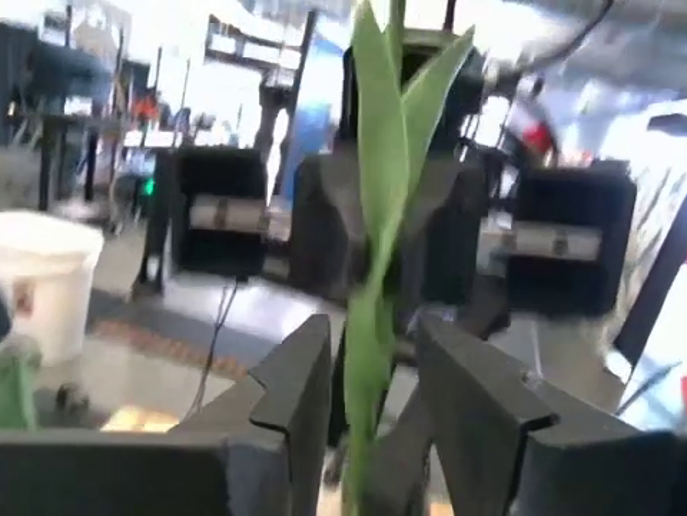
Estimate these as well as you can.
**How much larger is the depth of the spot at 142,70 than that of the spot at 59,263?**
Approx. 2.30 m.

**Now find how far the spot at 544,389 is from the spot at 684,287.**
Approx. 4.57 m.

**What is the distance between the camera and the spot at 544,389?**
Approx. 0.07 m.

